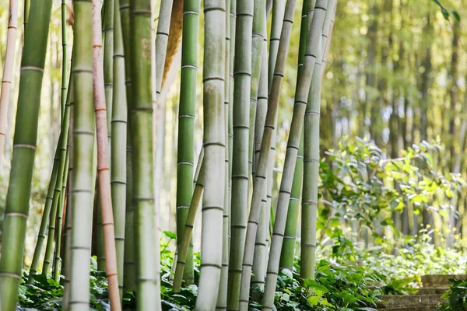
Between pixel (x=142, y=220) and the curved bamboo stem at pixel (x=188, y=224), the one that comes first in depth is pixel (x=142, y=220).
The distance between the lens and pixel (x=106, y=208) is 4.00 meters.
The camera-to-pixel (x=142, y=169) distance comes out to 3.97 meters.
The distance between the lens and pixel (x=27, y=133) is 4.03 meters.
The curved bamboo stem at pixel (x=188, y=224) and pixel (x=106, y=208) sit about 0.72 meters from each other.
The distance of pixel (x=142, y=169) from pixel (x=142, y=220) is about 0.22 meters.
